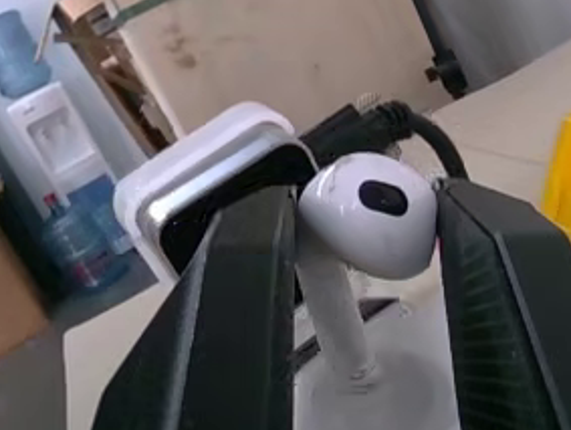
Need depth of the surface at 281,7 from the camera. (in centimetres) 105.7 cm
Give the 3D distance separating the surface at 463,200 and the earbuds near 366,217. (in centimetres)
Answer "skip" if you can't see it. 1.3 cm
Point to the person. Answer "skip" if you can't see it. skip
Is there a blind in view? no
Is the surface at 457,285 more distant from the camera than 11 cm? no
